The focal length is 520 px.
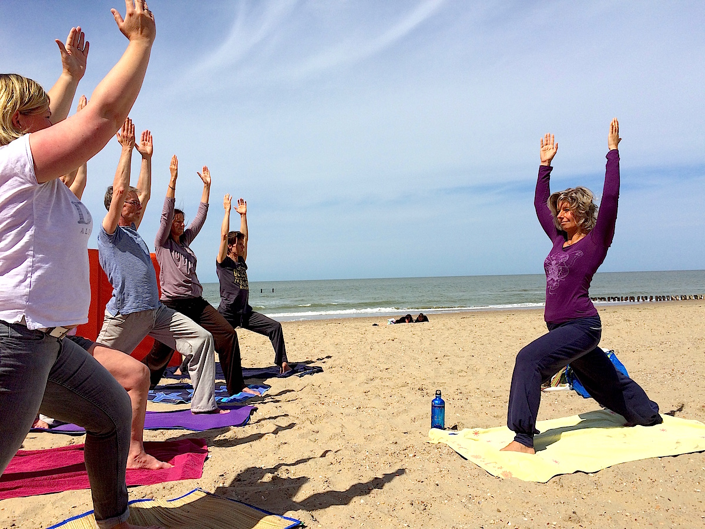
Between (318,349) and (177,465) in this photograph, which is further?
(318,349)

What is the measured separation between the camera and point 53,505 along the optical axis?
3.10 m

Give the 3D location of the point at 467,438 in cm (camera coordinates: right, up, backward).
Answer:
(95, -143, -427)

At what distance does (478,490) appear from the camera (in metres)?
3.34

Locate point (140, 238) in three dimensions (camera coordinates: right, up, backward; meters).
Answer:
(-1.86, 0.22, -4.55)

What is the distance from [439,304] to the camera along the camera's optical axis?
3688 cm

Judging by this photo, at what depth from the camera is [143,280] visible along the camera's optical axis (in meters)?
4.36

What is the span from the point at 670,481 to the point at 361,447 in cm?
218

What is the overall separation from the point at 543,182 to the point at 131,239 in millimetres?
3651

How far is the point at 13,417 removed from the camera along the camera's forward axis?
1878 mm

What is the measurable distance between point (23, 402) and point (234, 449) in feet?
8.30

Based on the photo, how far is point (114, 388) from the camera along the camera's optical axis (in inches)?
92.0

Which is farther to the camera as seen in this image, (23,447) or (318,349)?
(318,349)

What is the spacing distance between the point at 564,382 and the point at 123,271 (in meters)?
5.19

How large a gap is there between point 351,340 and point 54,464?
750cm

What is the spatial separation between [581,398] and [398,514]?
3503 millimetres

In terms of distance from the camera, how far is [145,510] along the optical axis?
298 centimetres

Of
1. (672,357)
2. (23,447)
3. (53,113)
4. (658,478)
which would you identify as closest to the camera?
(53,113)

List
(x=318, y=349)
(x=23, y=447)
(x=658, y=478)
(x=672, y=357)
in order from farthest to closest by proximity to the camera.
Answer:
(x=318, y=349)
(x=672, y=357)
(x=23, y=447)
(x=658, y=478)

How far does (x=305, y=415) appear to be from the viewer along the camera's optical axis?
17.1 feet

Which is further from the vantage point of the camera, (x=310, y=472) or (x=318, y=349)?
(x=318, y=349)

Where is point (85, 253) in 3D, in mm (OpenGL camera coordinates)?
(-1075, 44, -2082)

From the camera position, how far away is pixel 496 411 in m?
5.34
